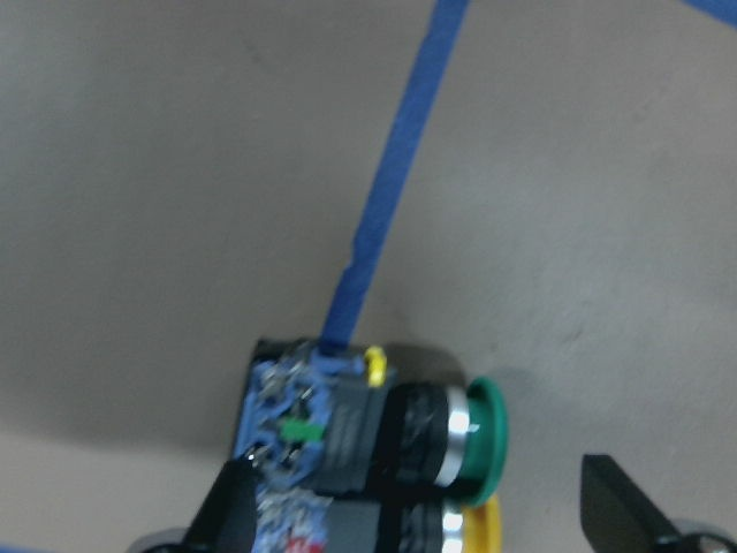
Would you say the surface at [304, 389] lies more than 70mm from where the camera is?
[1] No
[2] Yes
[2] Yes
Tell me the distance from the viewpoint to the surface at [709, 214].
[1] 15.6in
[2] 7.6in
[2] 7.6in
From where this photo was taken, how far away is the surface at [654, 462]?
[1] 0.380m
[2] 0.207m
[2] 0.207m
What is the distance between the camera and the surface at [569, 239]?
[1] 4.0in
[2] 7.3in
[2] 7.3in
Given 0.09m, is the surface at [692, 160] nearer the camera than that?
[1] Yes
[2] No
[2] No
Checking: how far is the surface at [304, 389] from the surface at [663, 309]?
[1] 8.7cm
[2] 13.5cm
[2] 13.5cm
